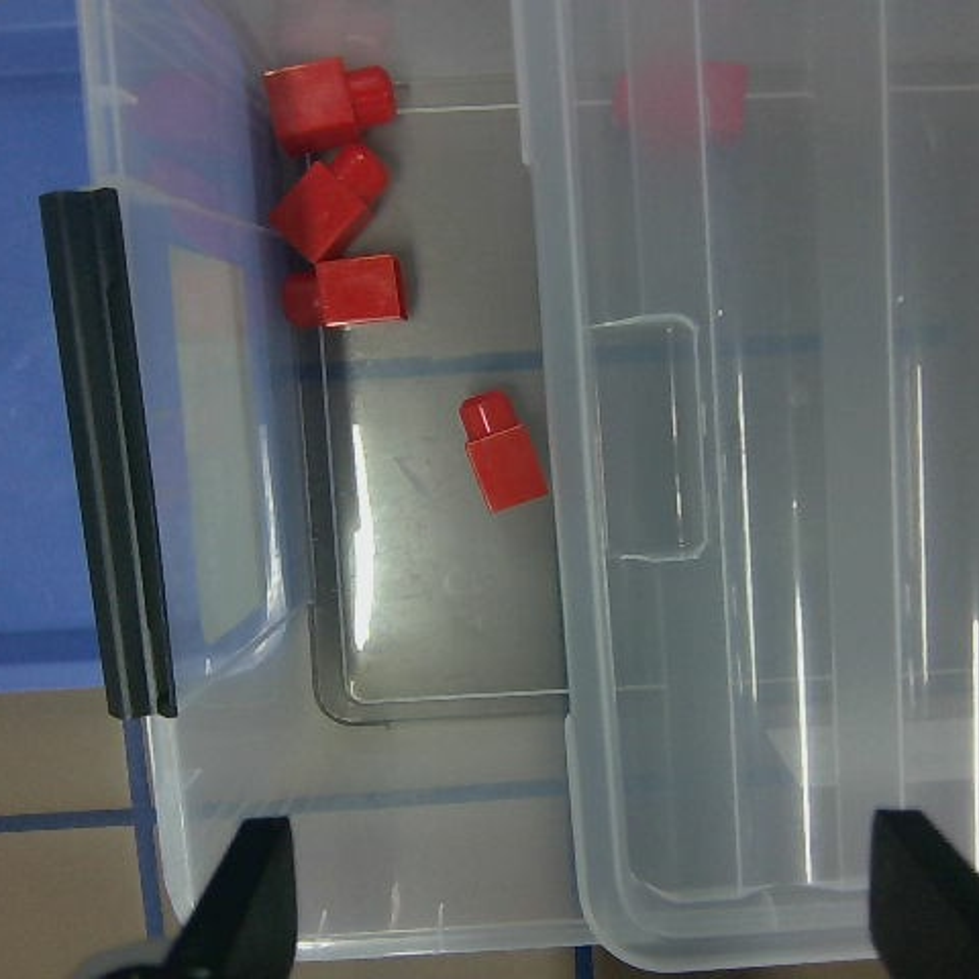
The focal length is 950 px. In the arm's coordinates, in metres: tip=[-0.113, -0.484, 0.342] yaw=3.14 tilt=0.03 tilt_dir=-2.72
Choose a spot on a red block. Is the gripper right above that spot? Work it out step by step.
Red block: pixel (500, 447)
Spot straight below the gripper: (511, 536)
Offset right in the picture ≈ -0.005 m
Offset up in the picture ≈ 0.049 m
Picture right, in the arm's axes = (cos(yaw), sin(yaw)) = (cos(3.14), sin(3.14)) = (-1.000, 0.002)
Picture up, in the arm's axes = (-sin(yaw), cos(yaw)) = (-0.002, -1.000)
Move = offset right × picture right + offset up × picture up = -0.005 × (-1.000, 0.002) + 0.049 × (-0.002, -1.000) = (0.005, -0.049) m
Goal = tip + move = (-0.113, -0.484) + (0.005, -0.049) = (-0.108, -0.533) m
Distance to move = √(0.005² + (-0.049)²) = 0.049 m
Lined up (within 0.02 m)? 0.049 ≥ 0.02, so no
